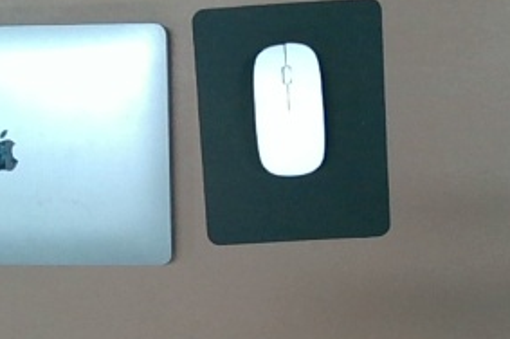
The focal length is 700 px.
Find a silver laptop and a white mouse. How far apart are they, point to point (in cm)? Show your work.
Silver laptop: at (9, 143), depth ≈ 62.0 cm
White mouse: at (285, 71), depth ≈ 59.7 cm
Gap in the image plane ≈ 25.1 cm
Depth gap = 62.0 − 59.7 = 2.3 cm
Straight-line distance = √(gap in the image plane² + depth gap²) = √(25.1² + 2.3²) = 25.2 cm
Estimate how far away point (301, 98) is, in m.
0.600
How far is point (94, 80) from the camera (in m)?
0.609
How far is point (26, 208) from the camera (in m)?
0.629
